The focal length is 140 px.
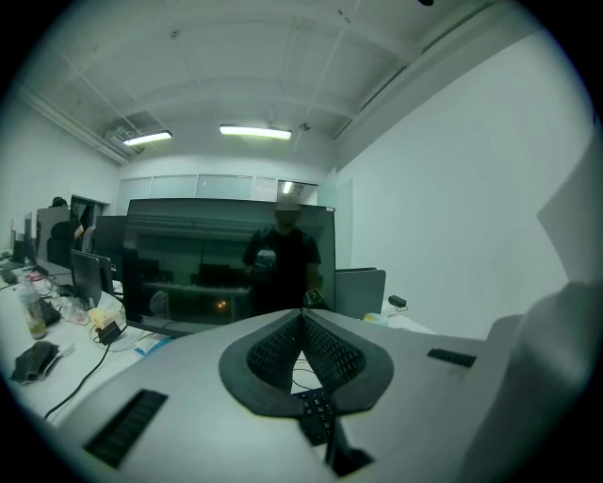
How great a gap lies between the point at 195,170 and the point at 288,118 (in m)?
2.481

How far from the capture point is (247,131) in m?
2.130

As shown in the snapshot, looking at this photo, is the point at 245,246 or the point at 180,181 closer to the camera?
the point at 245,246

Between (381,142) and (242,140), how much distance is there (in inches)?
119.25

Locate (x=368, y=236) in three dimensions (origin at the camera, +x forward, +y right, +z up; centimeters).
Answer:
(195.0, 97.0, 7.0)

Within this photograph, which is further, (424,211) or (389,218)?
(389,218)

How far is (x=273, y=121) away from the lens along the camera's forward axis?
2.775m

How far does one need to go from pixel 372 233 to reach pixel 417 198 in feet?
2.542

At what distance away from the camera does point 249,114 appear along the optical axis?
8.216 ft

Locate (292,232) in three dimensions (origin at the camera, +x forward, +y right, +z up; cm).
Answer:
(37.8, -2.5, 2.3)

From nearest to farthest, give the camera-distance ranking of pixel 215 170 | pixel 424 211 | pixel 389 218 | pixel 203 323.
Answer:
pixel 203 323, pixel 424 211, pixel 389 218, pixel 215 170

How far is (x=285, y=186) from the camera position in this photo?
11.178ft

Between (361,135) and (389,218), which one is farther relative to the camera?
(361,135)

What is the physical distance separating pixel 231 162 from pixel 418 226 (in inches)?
144.30

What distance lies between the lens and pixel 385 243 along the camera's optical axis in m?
1.634

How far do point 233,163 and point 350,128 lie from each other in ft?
9.395

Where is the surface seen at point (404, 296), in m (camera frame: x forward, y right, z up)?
(1.297, 1.118, -0.606)

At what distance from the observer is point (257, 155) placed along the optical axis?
9.844 feet

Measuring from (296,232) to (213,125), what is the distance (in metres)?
4.238

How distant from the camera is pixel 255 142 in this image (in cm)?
296.5

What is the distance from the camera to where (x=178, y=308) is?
305mm

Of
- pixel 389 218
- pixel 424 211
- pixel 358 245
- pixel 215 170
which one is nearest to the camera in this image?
pixel 424 211

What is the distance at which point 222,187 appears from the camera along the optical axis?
9.377 ft
